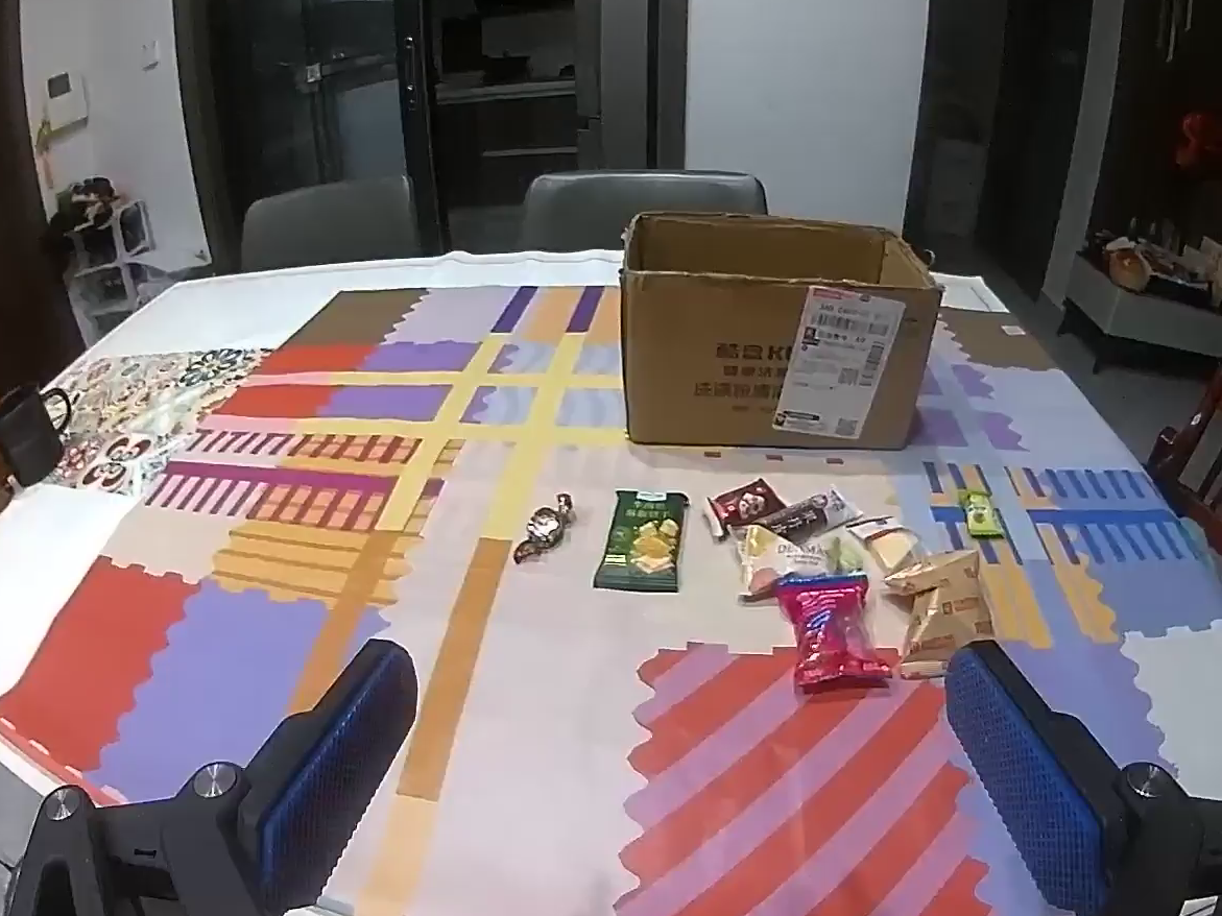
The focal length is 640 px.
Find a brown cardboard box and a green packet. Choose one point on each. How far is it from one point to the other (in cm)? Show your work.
Brown cardboard box: at (714, 287), depth ≈ 43.7 cm
Green packet: at (644, 536), depth ≈ 42.9 cm
Difference in the image plane ≈ 17.9 cm
Depth difference = 43.7 - 42.9 = 0.8 cm
Distance = √(difference in the image plane² + depth difference²) = √(17.9² + 0.8²) = 17.9 cm
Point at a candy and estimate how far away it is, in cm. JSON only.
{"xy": [823, 607], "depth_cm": 36.1}
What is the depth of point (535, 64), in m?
3.178
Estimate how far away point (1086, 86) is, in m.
2.045
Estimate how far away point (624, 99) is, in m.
1.564
